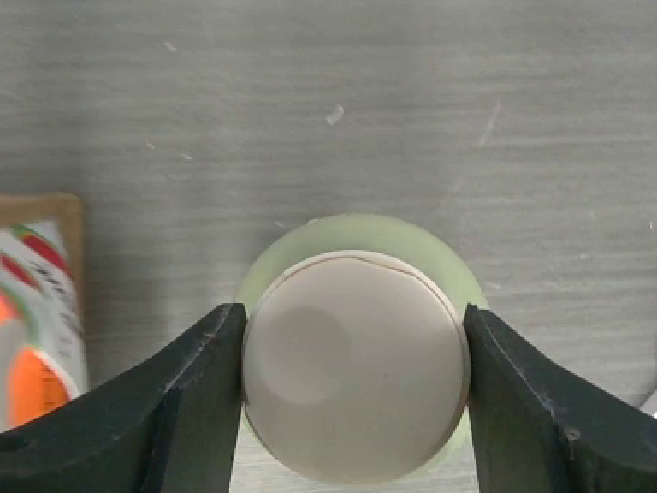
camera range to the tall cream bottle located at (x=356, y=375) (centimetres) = 13
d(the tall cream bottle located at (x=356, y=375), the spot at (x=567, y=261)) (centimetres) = 30
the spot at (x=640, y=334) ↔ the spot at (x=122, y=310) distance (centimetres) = 31
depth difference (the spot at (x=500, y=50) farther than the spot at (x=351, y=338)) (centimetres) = 27
